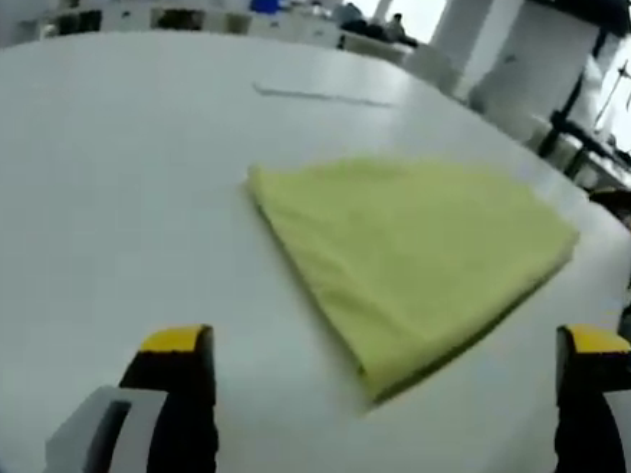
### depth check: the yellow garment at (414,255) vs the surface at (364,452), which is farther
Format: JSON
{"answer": "yellow garment at (414,255)"}

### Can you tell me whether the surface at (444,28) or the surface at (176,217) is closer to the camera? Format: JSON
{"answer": "surface at (176,217)"}

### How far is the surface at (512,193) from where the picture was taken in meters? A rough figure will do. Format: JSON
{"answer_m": 0.38}

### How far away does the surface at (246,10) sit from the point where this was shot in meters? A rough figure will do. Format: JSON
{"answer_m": 1.84}

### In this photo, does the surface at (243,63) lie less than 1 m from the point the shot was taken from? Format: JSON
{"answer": true}

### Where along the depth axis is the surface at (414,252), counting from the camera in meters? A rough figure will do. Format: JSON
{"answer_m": 0.24}

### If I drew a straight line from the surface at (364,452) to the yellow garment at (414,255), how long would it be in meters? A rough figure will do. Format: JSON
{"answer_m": 0.16}

